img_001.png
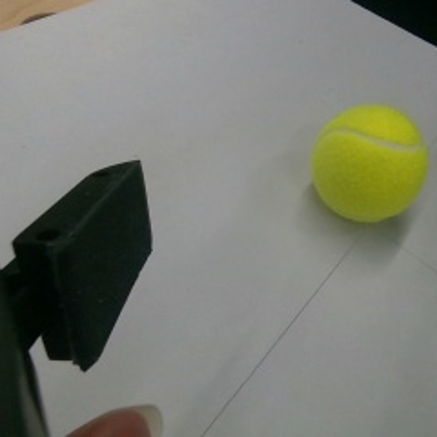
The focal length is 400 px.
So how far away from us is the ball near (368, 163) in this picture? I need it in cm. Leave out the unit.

20

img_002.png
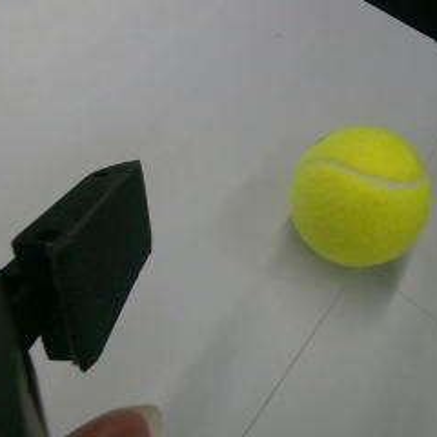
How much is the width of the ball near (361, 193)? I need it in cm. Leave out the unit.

6

